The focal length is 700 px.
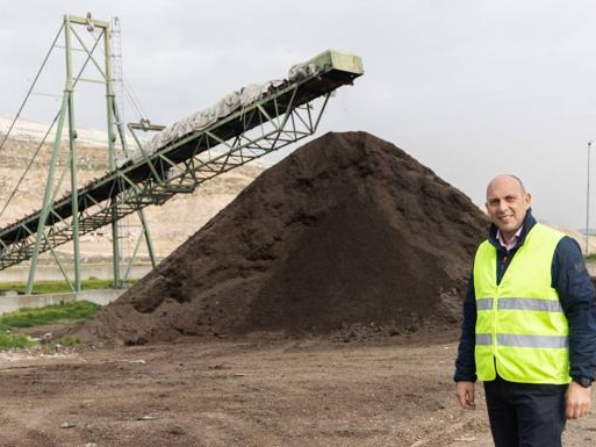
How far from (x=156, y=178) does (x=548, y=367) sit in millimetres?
18555

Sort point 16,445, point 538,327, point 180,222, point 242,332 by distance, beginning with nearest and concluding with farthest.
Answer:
point 538,327 < point 16,445 < point 242,332 < point 180,222

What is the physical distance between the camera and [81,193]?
23.1m

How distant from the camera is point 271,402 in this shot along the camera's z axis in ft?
26.5

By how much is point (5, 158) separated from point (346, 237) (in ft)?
224

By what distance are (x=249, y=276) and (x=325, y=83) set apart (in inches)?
198

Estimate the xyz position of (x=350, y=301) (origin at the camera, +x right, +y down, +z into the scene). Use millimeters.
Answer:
(1083, 1614, 14523)

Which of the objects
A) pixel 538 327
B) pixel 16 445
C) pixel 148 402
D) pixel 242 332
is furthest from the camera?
pixel 242 332

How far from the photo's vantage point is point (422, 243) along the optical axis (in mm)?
15540

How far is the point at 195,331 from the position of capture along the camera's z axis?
50.1 feet

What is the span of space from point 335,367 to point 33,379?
4.56m

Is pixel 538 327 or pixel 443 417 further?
pixel 443 417

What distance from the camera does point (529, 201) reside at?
371 cm

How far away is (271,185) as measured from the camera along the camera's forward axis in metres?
17.5

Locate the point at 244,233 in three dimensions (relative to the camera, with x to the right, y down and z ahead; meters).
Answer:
(-1.29, 0.25, 16.85)

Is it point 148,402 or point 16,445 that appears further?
point 148,402

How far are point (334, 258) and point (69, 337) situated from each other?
596 cm

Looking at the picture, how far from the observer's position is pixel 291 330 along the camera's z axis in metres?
14.4

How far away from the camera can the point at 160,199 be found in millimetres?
22229

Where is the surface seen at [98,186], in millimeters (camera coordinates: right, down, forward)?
(-6508, -1211, 22615)

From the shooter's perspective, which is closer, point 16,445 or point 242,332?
point 16,445

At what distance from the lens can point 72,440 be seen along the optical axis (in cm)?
647

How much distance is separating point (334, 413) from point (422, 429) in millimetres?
1019
